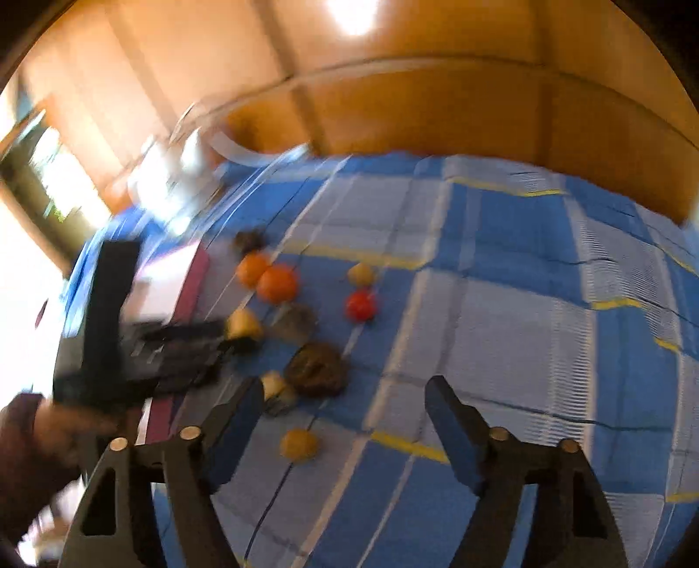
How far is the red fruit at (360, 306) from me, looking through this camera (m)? 0.218
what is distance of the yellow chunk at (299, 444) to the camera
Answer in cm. 16.4
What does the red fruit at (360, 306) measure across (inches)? 1.0
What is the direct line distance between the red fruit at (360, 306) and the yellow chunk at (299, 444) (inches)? 4.6
